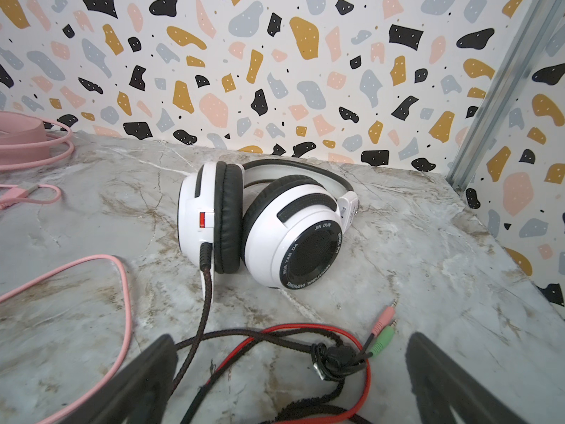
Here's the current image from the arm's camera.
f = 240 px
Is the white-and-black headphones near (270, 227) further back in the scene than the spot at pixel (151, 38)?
no
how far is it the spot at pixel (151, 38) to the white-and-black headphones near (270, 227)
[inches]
17.1 inches
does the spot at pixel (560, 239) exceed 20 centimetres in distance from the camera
yes
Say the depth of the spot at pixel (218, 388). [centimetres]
17.1 centimetres
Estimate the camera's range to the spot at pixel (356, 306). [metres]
0.225 metres
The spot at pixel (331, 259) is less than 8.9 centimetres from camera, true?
no
